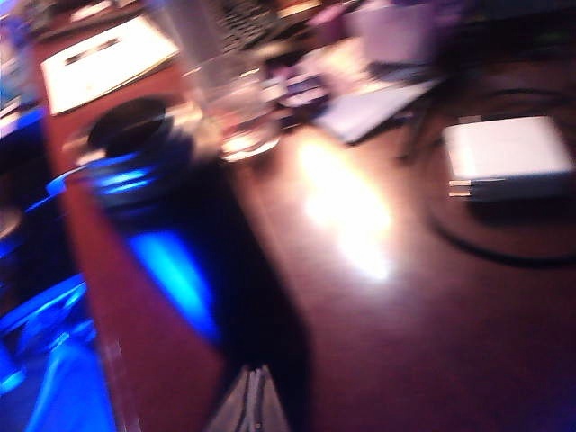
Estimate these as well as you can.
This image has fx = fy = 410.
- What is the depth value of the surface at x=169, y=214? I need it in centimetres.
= 17.3
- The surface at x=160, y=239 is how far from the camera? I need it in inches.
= 7.1
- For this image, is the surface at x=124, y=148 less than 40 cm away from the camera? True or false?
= true
